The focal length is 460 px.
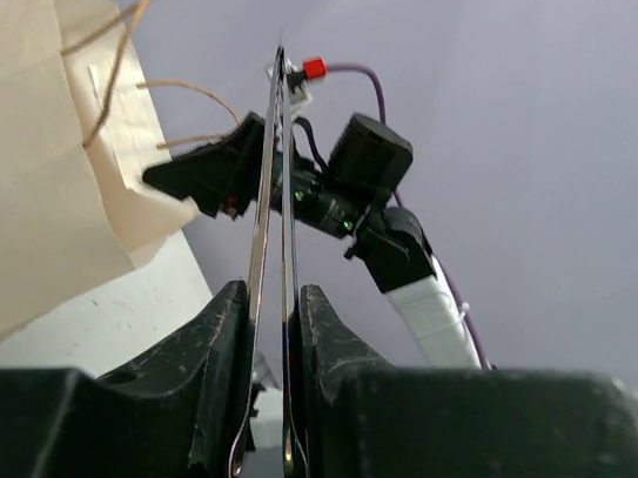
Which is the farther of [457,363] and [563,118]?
[563,118]

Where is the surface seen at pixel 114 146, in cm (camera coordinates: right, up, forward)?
(-18.9, 8.6, 41.6)

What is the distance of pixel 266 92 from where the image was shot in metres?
0.87

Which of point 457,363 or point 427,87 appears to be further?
point 427,87

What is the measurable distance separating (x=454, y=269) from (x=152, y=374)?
760mm

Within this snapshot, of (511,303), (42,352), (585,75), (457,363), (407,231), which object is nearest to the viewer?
(407,231)

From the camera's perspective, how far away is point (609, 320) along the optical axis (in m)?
0.73

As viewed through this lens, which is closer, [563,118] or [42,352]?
[42,352]

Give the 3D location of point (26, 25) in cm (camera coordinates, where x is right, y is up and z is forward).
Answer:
(-21.9, 16.0, 33.0)

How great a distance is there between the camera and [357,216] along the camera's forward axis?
0.45 m

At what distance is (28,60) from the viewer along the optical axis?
0.33 meters

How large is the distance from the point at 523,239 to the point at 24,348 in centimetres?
72.4

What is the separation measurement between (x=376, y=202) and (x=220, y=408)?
0.38 meters

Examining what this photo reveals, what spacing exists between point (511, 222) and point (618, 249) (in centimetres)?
15.2

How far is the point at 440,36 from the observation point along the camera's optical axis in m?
0.76

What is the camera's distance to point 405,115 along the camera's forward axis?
0.79 meters

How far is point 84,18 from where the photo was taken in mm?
415

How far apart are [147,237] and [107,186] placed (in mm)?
69

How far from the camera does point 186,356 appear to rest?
8.6 centimetres

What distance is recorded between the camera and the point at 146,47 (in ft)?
3.08

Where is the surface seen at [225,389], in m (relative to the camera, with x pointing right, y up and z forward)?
(-0.017, -0.027, 0.080)

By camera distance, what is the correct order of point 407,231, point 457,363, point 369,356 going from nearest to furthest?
point 369,356, point 407,231, point 457,363

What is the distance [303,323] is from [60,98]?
0.30 meters
